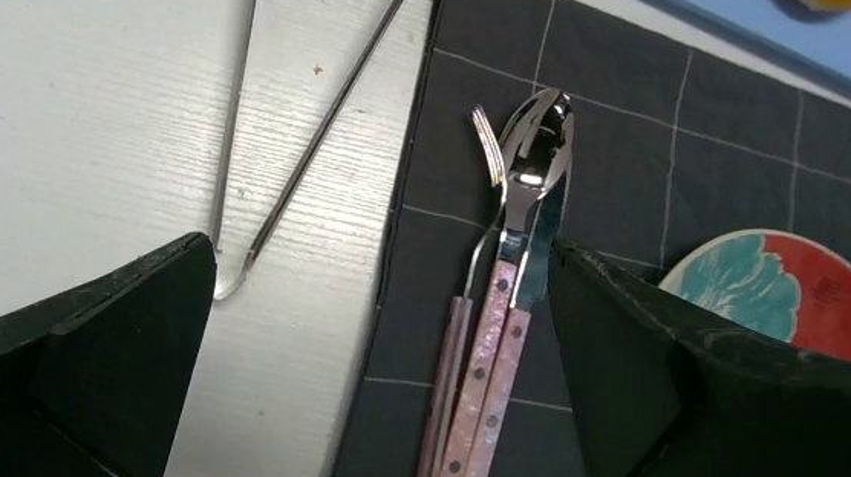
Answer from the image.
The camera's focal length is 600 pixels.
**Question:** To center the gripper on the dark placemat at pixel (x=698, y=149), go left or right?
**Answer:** right

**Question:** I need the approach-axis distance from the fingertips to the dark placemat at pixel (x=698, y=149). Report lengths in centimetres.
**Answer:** 17.1 centimetres

